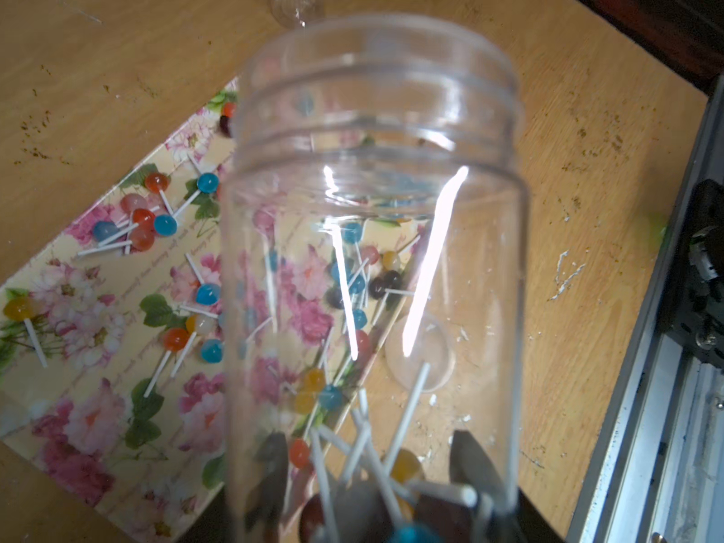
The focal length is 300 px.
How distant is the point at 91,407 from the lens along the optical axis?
17.9cm

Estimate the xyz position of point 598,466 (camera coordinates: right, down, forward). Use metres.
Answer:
(0.182, 0.140, 0.230)

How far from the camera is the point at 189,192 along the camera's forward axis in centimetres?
22.9

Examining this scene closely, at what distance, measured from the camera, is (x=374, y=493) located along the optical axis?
0.226ft

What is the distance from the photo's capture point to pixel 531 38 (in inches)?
14.92

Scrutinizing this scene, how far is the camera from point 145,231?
214mm

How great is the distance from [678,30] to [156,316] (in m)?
0.693

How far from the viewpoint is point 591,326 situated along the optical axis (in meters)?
0.269

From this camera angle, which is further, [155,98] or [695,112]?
[695,112]

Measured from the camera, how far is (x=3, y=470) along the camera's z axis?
0.542 feet

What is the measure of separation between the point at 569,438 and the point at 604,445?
3.1 centimetres

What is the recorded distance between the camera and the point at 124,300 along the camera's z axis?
0.199m

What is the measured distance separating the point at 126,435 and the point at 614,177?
0.480 metres

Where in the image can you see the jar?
[374,188]

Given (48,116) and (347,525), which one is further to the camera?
(48,116)

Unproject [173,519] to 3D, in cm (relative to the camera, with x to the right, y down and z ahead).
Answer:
(-10.7, 13.1, 17.1)

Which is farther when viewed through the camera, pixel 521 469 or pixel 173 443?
pixel 521 469

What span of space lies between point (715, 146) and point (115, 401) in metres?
0.658
